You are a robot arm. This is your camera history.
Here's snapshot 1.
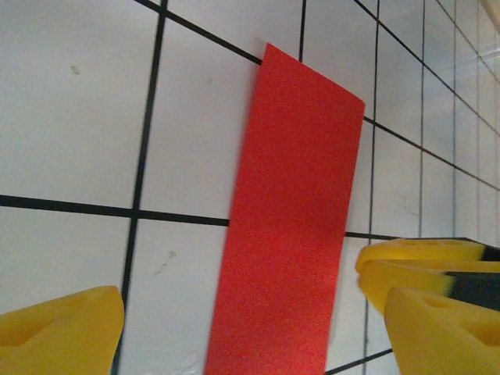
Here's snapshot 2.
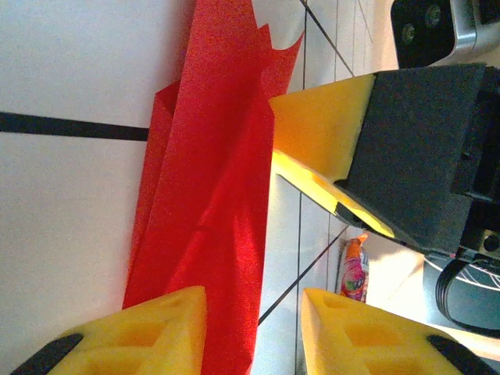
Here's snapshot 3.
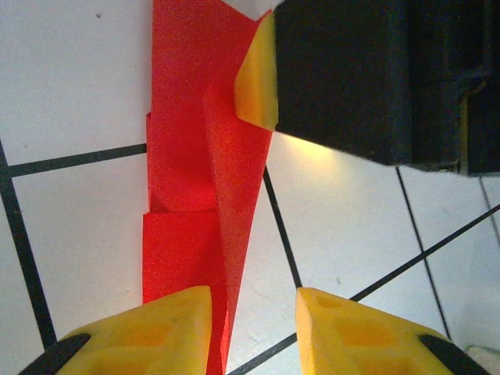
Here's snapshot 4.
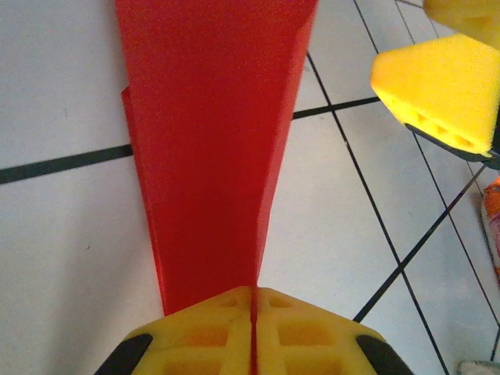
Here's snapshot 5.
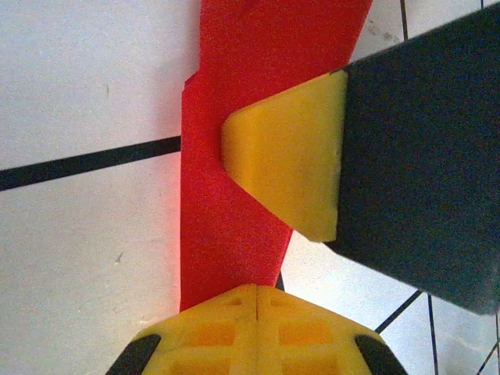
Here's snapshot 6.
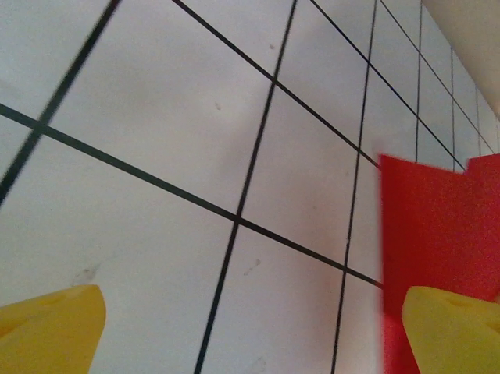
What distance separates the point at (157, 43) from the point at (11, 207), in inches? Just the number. 4.0
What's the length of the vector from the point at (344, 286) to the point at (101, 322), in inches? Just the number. 6.6
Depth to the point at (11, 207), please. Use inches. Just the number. 4.3
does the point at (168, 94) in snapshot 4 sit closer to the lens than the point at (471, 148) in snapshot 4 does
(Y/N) Y.
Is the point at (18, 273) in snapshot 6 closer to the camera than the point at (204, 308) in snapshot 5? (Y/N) N.
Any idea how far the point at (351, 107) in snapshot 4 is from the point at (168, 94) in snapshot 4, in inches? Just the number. 5.0
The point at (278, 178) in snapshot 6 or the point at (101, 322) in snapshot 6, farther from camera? point at (278, 178) in snapshot 6
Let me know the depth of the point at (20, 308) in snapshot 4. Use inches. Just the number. 2.8
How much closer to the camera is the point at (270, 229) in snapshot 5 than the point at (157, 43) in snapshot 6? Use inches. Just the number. 2.3
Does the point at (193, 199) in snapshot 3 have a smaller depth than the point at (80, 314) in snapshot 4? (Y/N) N.
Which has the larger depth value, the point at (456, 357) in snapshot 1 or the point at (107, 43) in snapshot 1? point at (107, 43) in snapshot 1
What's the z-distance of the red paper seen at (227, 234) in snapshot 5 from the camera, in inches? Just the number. 3.5
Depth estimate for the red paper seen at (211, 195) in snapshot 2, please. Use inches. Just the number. 4.8
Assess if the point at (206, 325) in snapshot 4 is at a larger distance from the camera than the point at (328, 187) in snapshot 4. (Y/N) N.
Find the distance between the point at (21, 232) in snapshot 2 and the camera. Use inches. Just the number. 2.5
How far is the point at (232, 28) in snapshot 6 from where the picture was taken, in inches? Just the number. 7.5
